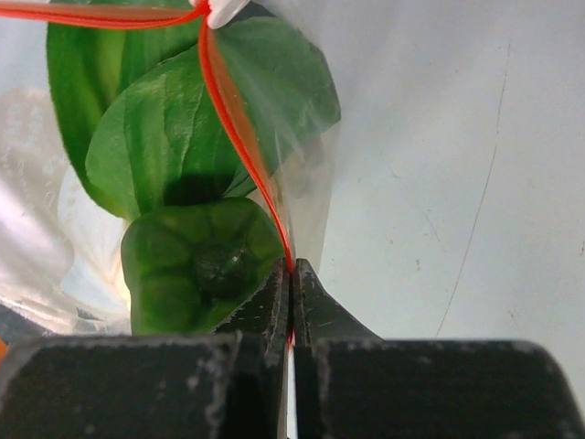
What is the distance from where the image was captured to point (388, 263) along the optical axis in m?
0.307

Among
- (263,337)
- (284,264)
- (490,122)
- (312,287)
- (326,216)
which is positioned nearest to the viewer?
(263,337)

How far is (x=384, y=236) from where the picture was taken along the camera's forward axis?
30.9 cm

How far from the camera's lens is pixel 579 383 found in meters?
0.255

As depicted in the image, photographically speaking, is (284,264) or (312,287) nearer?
(312,287)

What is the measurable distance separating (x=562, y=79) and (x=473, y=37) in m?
0.067

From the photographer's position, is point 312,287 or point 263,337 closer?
point 263,337

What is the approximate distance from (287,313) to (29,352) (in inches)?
2.64

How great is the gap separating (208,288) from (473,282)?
21.5 centimetres

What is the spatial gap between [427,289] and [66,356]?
0.955ft

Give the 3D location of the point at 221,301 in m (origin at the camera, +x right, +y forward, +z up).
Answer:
(-0.025, 0.141, -0.029)

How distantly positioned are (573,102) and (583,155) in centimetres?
3.6

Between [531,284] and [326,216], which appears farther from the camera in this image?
[326,216]

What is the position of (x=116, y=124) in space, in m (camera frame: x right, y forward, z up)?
(-0.065, 0.146, 0.035)

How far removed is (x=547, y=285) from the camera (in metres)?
0.263

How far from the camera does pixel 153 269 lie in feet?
0.456

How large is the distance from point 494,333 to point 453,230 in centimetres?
7.7

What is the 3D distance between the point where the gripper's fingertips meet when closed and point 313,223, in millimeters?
183

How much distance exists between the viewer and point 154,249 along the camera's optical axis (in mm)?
142

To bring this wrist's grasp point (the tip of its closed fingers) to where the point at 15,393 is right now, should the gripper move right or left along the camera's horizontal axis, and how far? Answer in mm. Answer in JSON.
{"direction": "left", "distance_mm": 23}

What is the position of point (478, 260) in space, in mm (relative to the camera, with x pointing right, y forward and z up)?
(134, 281, -29)

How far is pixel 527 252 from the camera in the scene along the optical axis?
268mm

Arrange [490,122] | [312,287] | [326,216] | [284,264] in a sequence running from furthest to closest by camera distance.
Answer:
[326,216] > [490,122] > [284,264] > [312,287]

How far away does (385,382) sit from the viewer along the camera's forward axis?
33mm

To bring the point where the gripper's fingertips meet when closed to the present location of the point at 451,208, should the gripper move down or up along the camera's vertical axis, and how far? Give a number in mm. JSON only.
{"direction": "up", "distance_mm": 26}

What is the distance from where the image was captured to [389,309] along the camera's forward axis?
30.6cm

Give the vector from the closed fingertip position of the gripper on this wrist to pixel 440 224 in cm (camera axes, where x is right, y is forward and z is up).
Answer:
(11.0, 14.3, 1.4)
